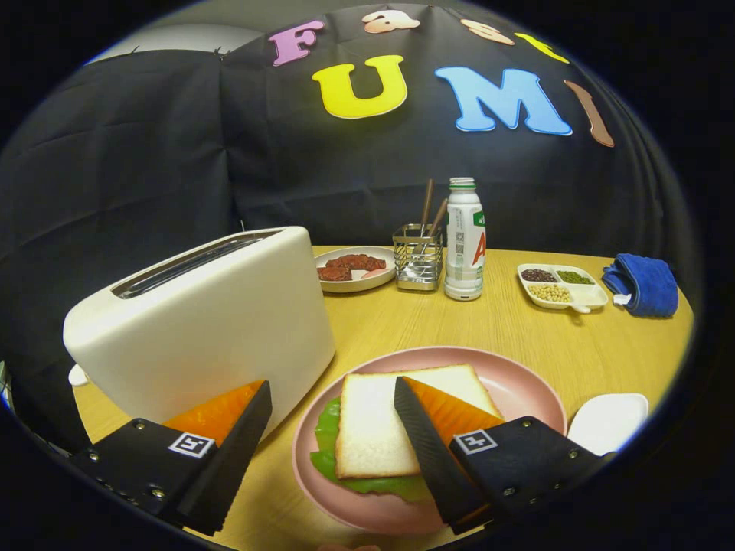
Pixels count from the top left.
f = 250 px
### Find a white toaster. Give the pixel, then the depth in centimetres. Answer "none" if you can't see it.
column 206, row 321, 12.4 cm

### Is there a wooden table in this image? Yes or no?
yes

### If I drew a straight line from point column 375, row 323 to point column 424, row 325, how long would it be? Reply in plain English.
Straight line: 7.1 cm.

### Point to the pink plate. Answer "none" if you can't see it.
column 527, row 391

### Camera-to-point column 191, row 416 range? Reply in plain English.
About 7.4 cm from the camera.

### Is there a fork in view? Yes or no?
no

### Give a pixel on the white bottle, and its distance along the optical axis in centimetres. Answer "none" if you can't see it.
column 465, row 240, 34.6 cm

